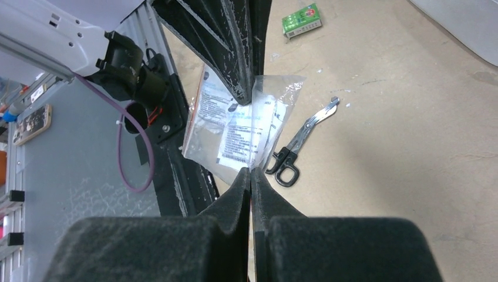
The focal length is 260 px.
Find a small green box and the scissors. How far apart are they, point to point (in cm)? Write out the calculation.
Small green box: at (301, 22), depth ≈ 39.4 cm
Scissors: at (286, 157), depth ≈ 36.6 cm
Offset across the image ≈ 21.0 cm
Depth offset = 39.4 − 36.6 = 2.8 cm
Total distance = √(offset across the image² + depth offset²) = √(21.0² + 2.8²) = 21.2 cm
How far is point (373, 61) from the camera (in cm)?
35.0
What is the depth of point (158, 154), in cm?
47.0
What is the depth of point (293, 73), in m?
0.400
